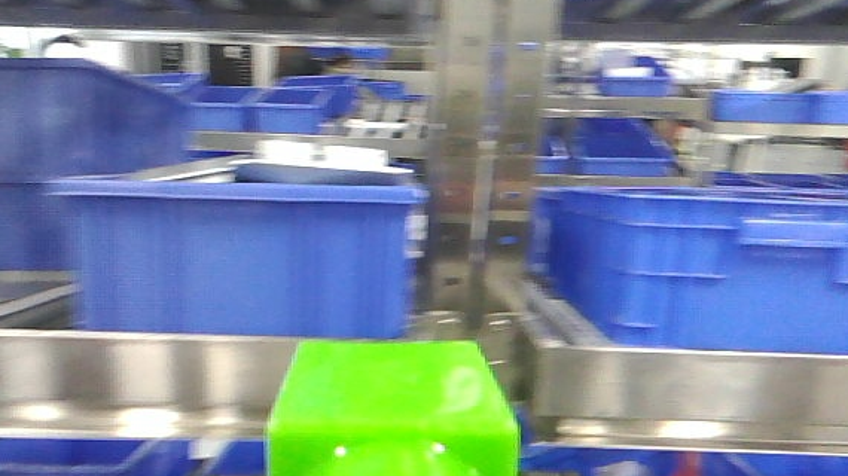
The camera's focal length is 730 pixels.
### Check whether the width of the blue bin at 222,258 is under 0.3 m. Write 1 for yes and 0 for no.
1

### Can you estimate how long the blue bin at 222,258 is? A rough figure will do.
Approximately 0.32 m

### Checking: how far is the blue bin at 222,258 from my camera right now? A rough figure will do.
Approximately 0.71 m

